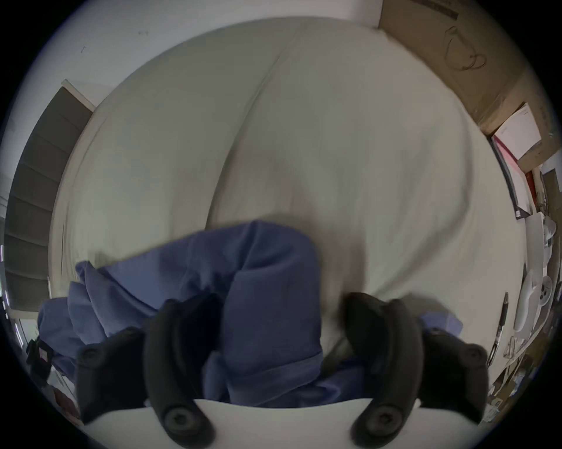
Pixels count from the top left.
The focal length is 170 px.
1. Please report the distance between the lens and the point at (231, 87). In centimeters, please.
12.2
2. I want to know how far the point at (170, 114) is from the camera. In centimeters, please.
12.5
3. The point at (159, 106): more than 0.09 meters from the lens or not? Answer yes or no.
Yes
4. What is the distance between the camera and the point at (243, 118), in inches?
4.7
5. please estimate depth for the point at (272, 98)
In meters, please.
0.116
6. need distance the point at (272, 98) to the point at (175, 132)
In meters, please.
0.097
